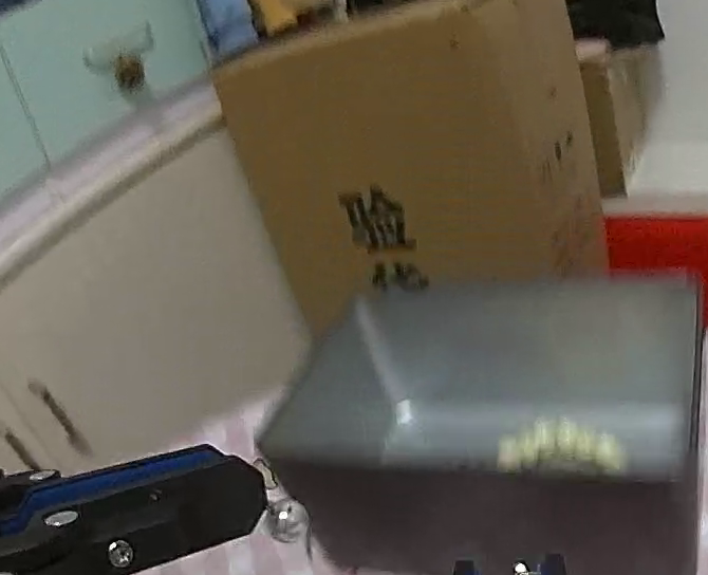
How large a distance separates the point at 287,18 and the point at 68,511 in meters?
1.071

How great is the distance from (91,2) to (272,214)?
0.472 metres

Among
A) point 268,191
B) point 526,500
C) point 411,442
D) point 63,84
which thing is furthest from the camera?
point 268,191

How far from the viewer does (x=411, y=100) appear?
0.806 m

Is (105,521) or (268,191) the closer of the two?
(105,521)

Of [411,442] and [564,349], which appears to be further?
[411,442]

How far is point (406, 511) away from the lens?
20.0cm

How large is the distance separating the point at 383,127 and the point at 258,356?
0.445 meters

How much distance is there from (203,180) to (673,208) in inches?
32.52

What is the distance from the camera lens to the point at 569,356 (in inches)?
10.05

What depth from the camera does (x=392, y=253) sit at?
97.1 centimetres

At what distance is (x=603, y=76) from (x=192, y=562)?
1.053 m

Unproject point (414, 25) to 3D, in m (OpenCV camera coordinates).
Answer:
(0.057, -0.316, 0.742)

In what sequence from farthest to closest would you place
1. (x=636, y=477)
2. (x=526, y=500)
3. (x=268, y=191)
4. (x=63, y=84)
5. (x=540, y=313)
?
(x=268, y=191) → (x=63, y=84) → (x=540, y=313) → (x=526, y=500) → (x=636, y=477)

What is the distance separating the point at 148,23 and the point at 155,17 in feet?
0.060

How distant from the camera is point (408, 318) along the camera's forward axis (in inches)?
10.98

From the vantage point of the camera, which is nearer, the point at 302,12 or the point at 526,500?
the point at 526,500

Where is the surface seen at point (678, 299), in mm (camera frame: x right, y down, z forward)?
(117, 1, 218)

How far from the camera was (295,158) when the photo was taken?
3.153 feet

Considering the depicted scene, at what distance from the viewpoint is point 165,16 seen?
1017 mm

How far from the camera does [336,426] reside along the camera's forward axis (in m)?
0.264

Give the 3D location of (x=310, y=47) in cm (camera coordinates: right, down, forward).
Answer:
(-7.0, -32.2, 83.7)

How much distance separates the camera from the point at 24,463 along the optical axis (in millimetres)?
727
